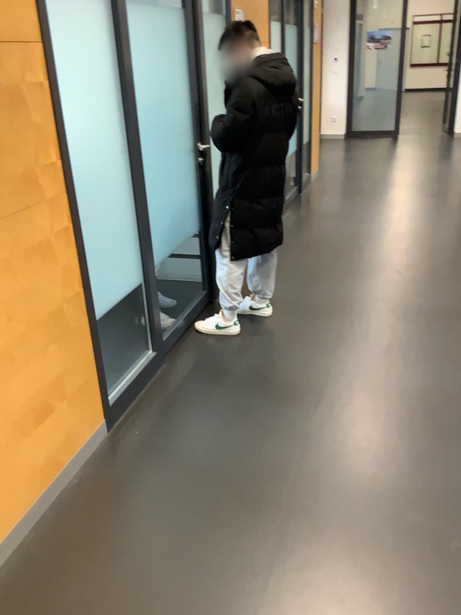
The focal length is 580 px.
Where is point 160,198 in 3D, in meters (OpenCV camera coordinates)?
(-0.46, -0.71, 3.77)

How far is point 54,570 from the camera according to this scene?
1860 millimetres

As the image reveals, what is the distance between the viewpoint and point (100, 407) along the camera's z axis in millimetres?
2518

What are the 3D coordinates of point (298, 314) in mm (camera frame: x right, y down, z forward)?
(427, 48, 3609)

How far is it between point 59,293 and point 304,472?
1.16m

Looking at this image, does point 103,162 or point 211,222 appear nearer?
point 103,162

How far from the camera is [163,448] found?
7.98 feet

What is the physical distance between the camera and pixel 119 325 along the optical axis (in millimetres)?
3545

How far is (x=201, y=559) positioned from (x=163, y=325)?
1696 mm

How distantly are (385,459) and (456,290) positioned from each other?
190 cm

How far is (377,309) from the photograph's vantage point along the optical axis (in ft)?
11.9

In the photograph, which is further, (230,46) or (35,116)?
(230,46)

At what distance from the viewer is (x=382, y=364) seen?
299 cm

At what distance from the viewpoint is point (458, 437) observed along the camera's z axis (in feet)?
7.86

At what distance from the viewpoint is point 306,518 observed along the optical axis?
2.02 meters

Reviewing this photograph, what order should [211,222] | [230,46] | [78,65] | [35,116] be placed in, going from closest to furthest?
[35,116], [78,65], [230,46], [211,222]

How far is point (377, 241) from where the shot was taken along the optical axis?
483 cm

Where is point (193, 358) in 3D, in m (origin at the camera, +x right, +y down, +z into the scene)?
(-0.21, 0.28, 3.16)

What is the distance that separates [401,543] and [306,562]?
33 centimetres

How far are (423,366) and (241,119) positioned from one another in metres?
1.58

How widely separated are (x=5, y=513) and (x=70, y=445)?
0.42 m

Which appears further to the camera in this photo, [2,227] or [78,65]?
[78,65]

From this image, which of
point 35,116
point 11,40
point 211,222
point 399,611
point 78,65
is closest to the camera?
point 399,611
